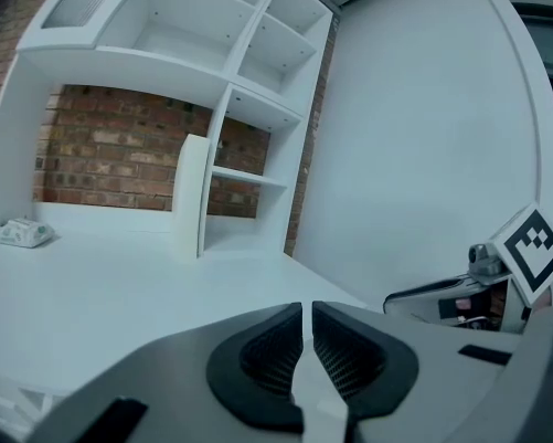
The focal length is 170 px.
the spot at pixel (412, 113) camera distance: 0.477 m.
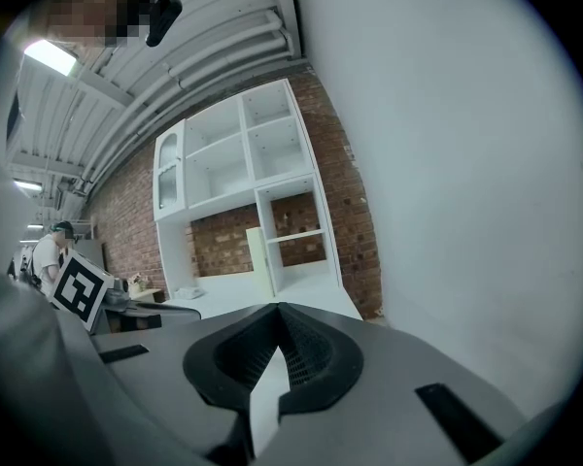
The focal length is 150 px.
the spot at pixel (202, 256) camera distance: 1.001 m.
